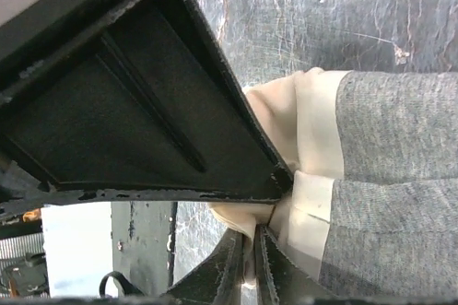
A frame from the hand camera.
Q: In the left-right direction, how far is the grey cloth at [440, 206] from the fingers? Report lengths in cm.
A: right by 5.0 centimeters
